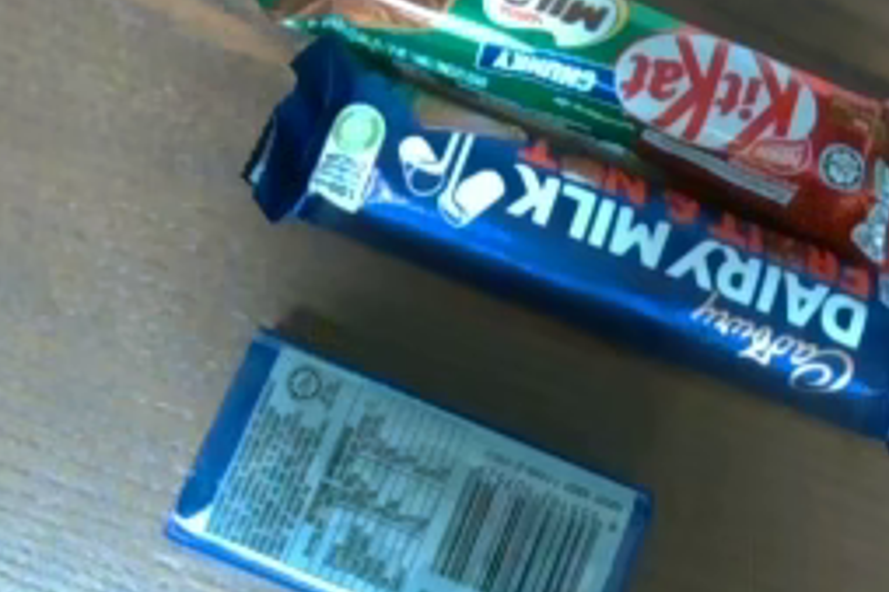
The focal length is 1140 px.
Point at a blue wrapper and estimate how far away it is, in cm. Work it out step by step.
Position in the image: (400, 169)
Edge pixels: (589, 328), (649, 178)
Span in pixels = √((649 − 589)² + (328 − 178)²) = 162 px
Real span ≈ 3.1 cm
Depth = focal length × real span ÷ span in pixels = 1140 × 3.1 ÷ 162 = 21.8 cm
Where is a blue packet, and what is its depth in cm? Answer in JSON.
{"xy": [358, 495], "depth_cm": 19.4}
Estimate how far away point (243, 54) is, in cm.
22.8
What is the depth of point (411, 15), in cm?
21.6
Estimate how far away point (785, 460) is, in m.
0.230
